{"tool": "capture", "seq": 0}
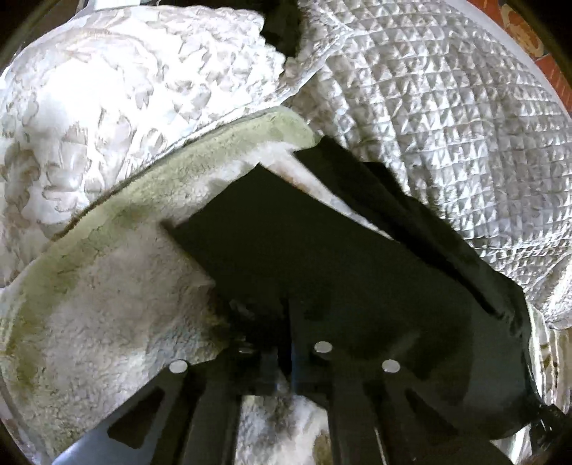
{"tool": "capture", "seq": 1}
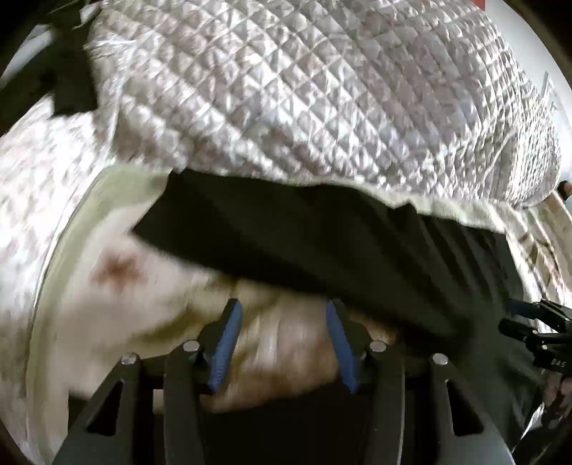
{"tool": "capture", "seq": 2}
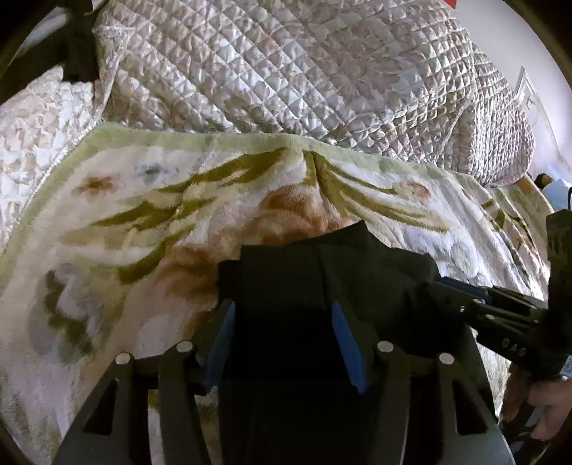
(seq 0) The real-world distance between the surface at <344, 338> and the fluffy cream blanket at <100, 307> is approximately 15.0 cm.
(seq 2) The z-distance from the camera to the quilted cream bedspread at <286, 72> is 30.8 cm.
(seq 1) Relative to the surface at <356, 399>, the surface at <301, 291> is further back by 6.7 cm.
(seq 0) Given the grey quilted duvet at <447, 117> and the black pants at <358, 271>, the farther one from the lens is the grey quilted duvet.
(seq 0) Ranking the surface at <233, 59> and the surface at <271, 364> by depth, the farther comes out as the surface at <233, 59>.
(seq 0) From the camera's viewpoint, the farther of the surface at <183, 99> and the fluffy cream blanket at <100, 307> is the surface at <183, 99>.
